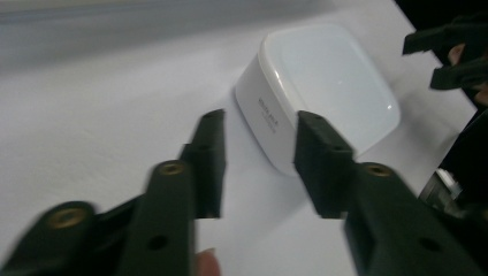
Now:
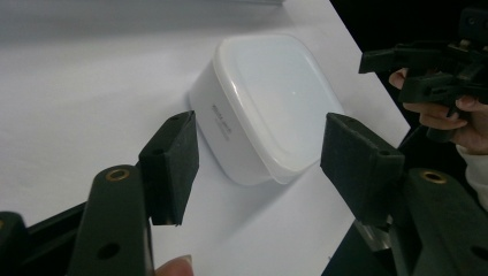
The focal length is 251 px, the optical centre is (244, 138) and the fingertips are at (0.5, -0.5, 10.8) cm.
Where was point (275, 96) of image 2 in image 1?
[321, 86]
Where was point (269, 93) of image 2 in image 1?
[315, 84]
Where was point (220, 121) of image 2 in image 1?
[266, 114]
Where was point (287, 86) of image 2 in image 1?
[333, 76]
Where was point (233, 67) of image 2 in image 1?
[278, 60]
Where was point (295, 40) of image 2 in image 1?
[340, 28]
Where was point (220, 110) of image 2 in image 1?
[266, 104]
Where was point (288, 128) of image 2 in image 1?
[335, 117]
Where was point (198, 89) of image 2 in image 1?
[244, 83]
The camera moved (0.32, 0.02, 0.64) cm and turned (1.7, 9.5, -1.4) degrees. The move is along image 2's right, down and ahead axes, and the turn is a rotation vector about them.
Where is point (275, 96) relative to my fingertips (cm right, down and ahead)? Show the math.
In image 1: (321, 86)
Lens distortion: small
With the camera's turn undone = (321, 86) rotated by (-1.7, -9.5, 1.4) degrees = (278, 97)
Disparity in x = 278 - 275 = 3 px, too small to triangulate
Estimated depth: about 18.6 cm
Right of the camera = (x - centre x) * depth / focal length = (275 - 244) * 18.6 / 251 = 2.3 cm
Down from the camera = (y - centre y) * depth / focal length = (96 - 138) * 18.6 / 251 = -3.1 cm
From the fingertips = (right, down, depth) - fingertips = (2.3, -3.1, 18.6) - (0.5, -0.5, 10.8) = (1.8, -2.6, 7.8) cm
Between the fingers? no
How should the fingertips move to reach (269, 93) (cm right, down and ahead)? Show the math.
In image 1: (315, 84)
Lens distortion: small
With the camera's turn undone = (315, 84) rotated by (-1.7, -9.5, 1.4) degrees = (273, 95)
Disparity in x = 273 - 269 = 4 px, too small to triangulate
Estimated depth: about 18.3 cm
Right of the camera = (x - centre x) * depth / focal length = (269 - 244) * 18.3 / 251 = 1.8 cm
Down from the camera = (y - centre y) * depth / focal length = (93 - 138) * 18.3 / 251 = -3.3 cm
From the fingertips = (right, down, depth) - fingertips = (1.8, -3.3, 18.3) - (0.5, -0.5, 10.8) = (1.3, -2.8, 7.5) cm
Between the fingers? no
